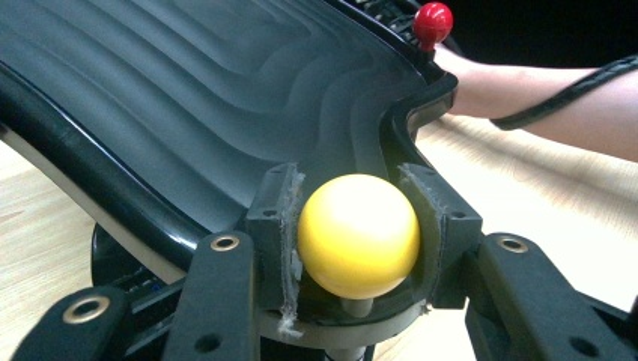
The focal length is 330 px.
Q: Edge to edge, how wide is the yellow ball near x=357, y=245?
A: 3.2cm
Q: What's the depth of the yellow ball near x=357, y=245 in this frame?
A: 8.0cm
